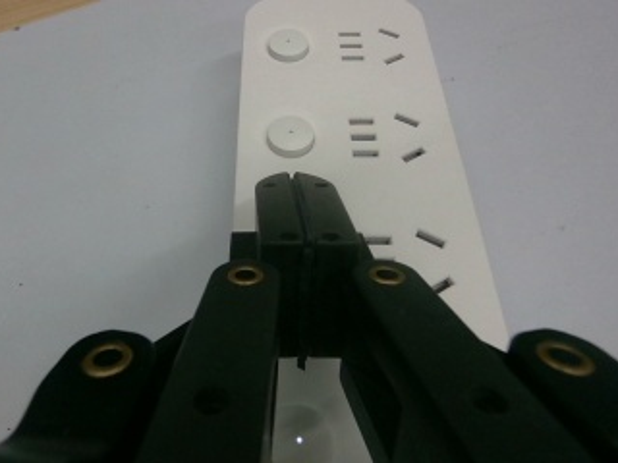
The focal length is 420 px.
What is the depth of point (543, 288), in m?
0.14
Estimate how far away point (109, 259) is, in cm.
14.7
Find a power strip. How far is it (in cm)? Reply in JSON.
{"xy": [346, 118], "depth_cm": 13.9}
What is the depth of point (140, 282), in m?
0.14
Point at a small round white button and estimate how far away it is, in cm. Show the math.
Pixel: (288, 134)
Endpoints: (267, 136), (313, 136)
Size in the image = 313 - 267 = 46 px
Actual size ~ 1.5 cm
Depth = focal length * actual size / size in the image = 420 * 1.5 / 46 = 13.7 cm
